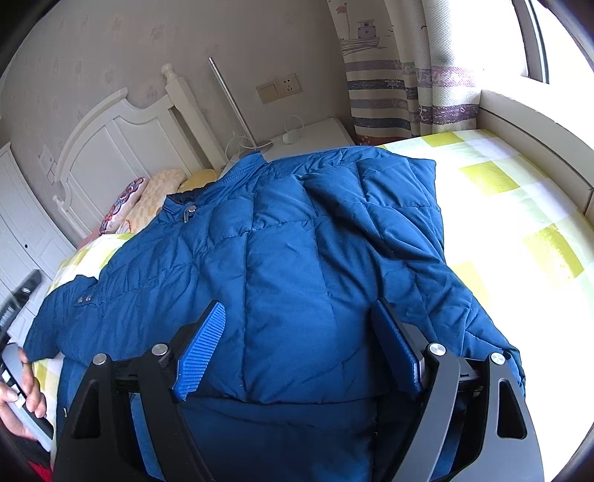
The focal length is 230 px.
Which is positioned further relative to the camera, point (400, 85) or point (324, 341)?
point (400, 85)

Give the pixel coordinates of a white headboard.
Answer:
(111,148)

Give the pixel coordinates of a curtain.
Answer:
(401, 74)

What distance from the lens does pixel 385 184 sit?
16.2cm

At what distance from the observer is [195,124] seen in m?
0.828

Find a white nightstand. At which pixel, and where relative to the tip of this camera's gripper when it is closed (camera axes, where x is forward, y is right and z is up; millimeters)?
(308, 137), offset (649, 34, 432)

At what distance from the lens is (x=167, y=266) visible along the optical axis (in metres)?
0.198

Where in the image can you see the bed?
[520,230]

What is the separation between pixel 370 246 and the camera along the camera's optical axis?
0.133 metres

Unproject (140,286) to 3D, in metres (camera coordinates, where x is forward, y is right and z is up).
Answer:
(0.200, -0.169, -0.044)

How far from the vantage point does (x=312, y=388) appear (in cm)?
9.6

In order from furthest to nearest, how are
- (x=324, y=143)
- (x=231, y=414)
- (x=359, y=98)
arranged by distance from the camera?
1. (x=324, y=143)
2. (x=359, y=98)
3. (x=231, y=414)

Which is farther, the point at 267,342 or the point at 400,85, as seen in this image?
the point at 400,85

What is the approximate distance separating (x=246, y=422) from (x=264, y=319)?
0.202ft

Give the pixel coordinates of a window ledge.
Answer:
(538,126)

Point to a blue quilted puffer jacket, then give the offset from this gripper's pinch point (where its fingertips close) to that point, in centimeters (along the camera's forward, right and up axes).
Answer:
[282, 237], offset (3.2, -1.3, 4.2)

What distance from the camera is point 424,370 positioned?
63 millimetres

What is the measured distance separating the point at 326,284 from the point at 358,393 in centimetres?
6.3

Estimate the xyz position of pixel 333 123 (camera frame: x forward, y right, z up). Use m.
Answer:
(0.815, 0.139, 0.487)

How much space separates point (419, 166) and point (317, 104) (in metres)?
0.836

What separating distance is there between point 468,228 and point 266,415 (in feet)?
0.649

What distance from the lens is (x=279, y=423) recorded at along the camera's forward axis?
8.9cm

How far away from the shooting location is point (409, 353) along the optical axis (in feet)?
0.227
